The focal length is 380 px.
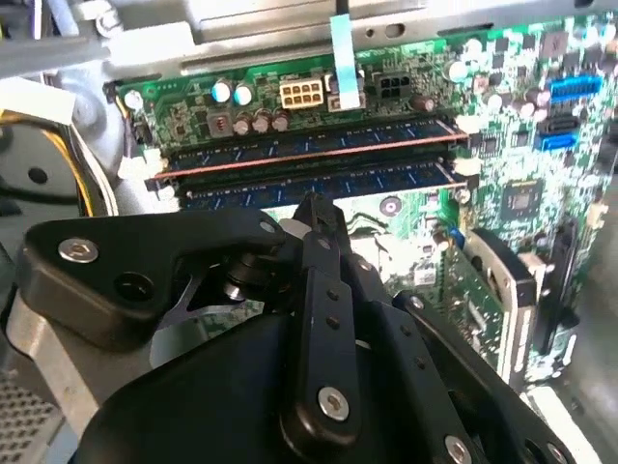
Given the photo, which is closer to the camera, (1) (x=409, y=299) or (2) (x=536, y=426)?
(2) (x=536, y=426)

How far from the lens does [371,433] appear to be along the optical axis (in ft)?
0.221

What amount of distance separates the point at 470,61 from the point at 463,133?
4.0 centimetres

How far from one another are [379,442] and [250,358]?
0.027 m

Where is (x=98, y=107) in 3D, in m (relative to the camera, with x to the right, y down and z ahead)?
(-0.106, -0.063, 0.192)

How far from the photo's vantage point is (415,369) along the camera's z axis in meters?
0.078

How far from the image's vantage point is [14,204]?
216mm

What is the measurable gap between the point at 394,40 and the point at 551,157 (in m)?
0.102

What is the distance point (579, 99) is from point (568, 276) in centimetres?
10.6

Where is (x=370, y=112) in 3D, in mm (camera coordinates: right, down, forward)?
(30, -57, 184)

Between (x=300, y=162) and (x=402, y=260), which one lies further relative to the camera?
(x=402, y=260)

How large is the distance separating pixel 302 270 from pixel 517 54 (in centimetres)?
15.2

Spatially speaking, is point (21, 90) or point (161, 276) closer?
point (161, 276)

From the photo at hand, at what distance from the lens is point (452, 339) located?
0.103 metres

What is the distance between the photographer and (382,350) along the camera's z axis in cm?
8.5

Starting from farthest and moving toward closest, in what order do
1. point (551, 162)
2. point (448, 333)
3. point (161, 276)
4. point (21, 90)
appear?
point (551, 162), point (21, 90), point (448, 333), point (161, 276)

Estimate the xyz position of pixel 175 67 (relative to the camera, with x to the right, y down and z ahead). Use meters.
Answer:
(-0.063, -0.078, 0.181)

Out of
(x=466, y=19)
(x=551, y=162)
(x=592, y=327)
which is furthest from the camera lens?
(x=592, y=327)

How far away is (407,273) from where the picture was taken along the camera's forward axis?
0.765 feet

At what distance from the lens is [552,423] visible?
0.860ft

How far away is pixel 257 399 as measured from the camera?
64 mm

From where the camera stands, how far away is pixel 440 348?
4.04 inches
